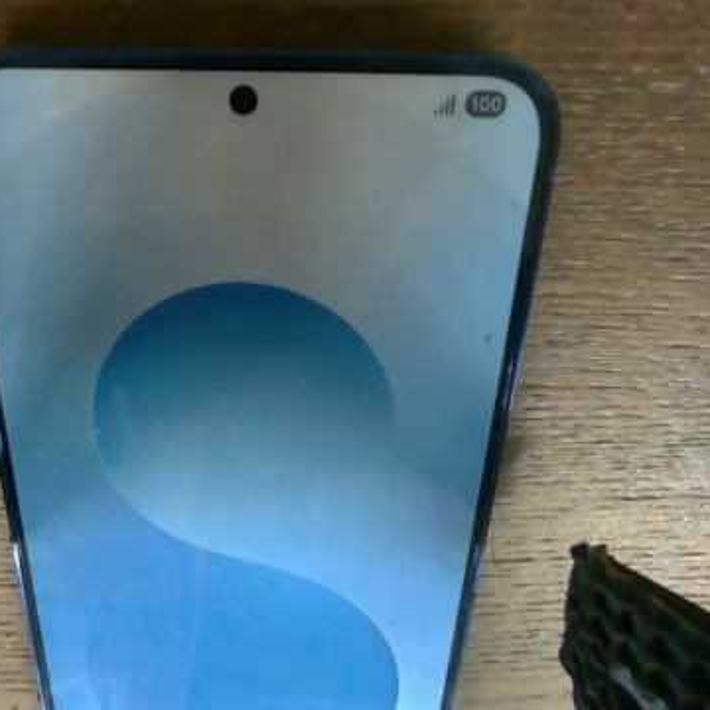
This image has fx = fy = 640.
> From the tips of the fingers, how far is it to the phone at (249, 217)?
about 5.3 centimeters
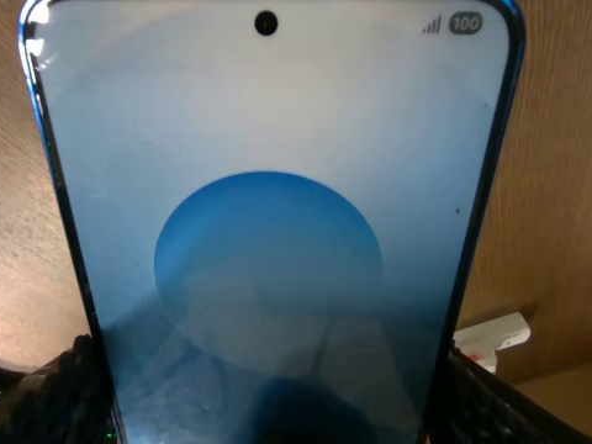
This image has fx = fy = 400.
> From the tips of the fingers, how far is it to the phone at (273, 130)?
about 5.6 centimeters
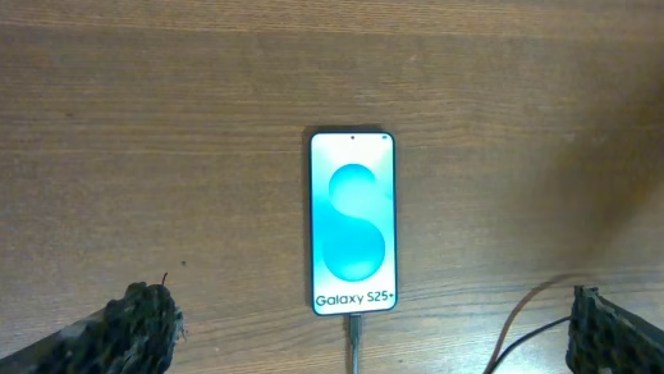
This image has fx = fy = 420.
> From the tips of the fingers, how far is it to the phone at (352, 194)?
about 26.9 centimeters
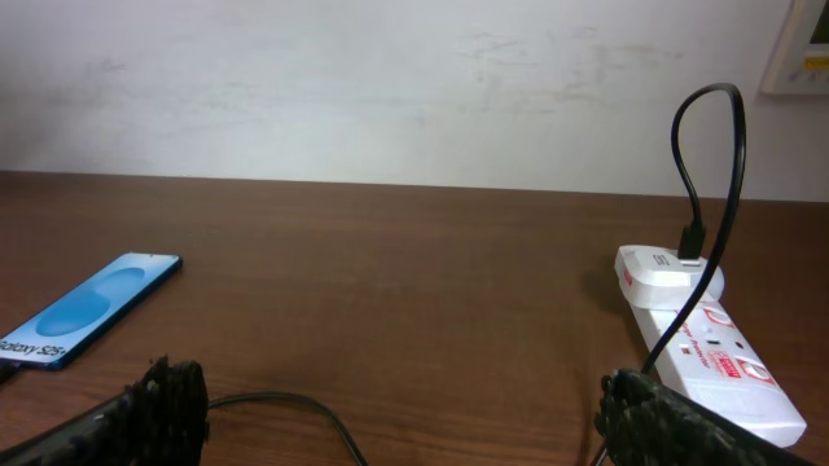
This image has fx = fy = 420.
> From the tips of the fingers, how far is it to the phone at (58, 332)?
about 39.8 centimeters
